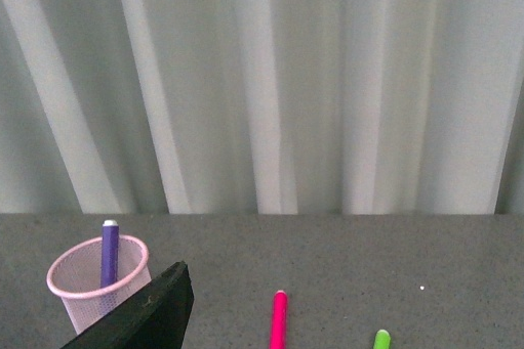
1. Which vertical edge of the picture, left or right, is nearest to the green marker @ (384, 348)?
[1] right
[2] left
[1] right
2. If you stuck a marker halfway between the pink pen @ (279, 318) and the green marker @ (384, 348), which side of the marker would the green marker @ (384, 348) be on, right or left?
[1] right
[2] left
[1] right
3. If you walked around to the far side and faced the camera, would the pink pen @ (279, 318) be on your left or right relative to the purple pen @ (110, 226)?
[1] left
[2] right
[1] left
4. From the camera's view, to sweep the purple pen @ (110, 226) away from the gripper, do you sweep to the left?
[1] no
[2] yes
[2] yes
